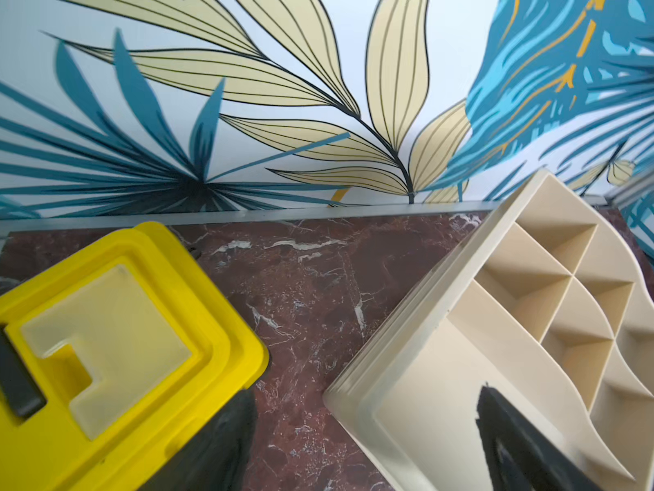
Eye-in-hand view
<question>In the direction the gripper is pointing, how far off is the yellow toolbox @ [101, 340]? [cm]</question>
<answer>I'd say 8.5 cm.</answer>
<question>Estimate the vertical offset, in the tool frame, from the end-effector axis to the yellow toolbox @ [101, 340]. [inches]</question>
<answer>Go 2.3 in down.</answer>
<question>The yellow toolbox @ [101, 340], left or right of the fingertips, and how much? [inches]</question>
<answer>That's 7.5 in to the left.</answer>
